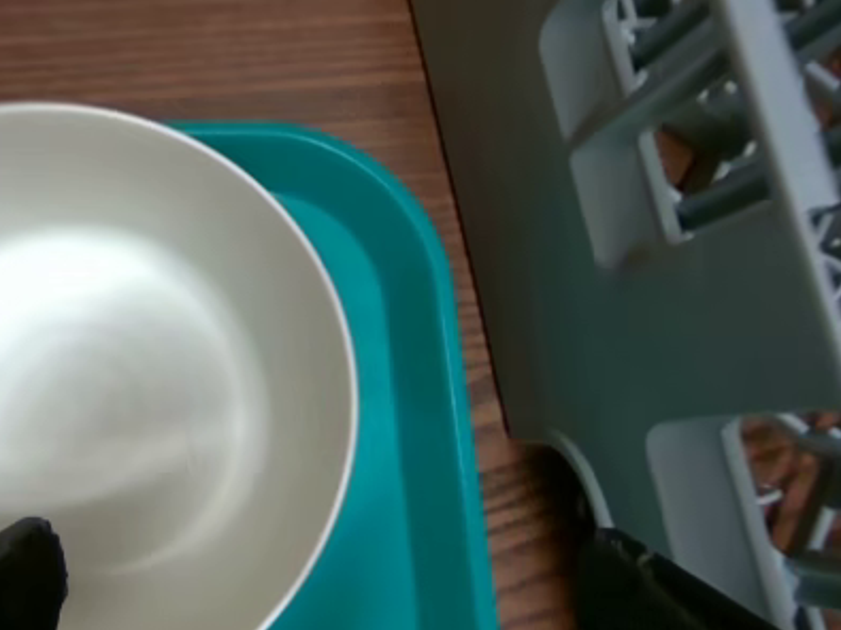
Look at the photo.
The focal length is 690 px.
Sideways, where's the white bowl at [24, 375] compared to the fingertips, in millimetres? 67 millimetres to the left
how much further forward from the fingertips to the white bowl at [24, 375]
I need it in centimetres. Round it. Around 6 centimetres
